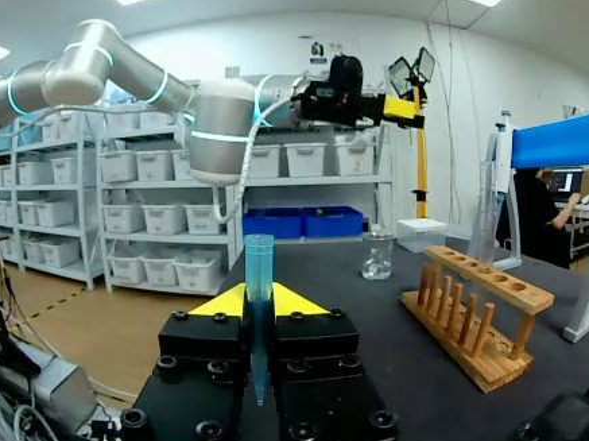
closest to cam between point (306, 296) and point (316, 4)? Answer in a sentence.
Looking at point (306, 296) and point (316, 4), what sits nearer the lens is point (306, 296).

distance from camera to point (272, 188) (feet)? Answer in a sentence.
Relative to the camera, point (272, 188) sits at a depth of 8.3 feet.

Who's closer to the camera, point (90, 69) or point (434, 78)? Answer in a sentence.
Between point (90, 69) and point (434, 78), the one more in the foreground is point (90, 69).

Check whether the distance from the camera to point (407, 162) is below 3 feet.
No

Point (147, 27): more than 6 feet from the lens or not?
Yes

how far is it point (316, 4) to point (407, 162)
I need it in feet. Answer in a sentence.
The distance from point (316, 4) to point (407, 162) is 5.8 feet.

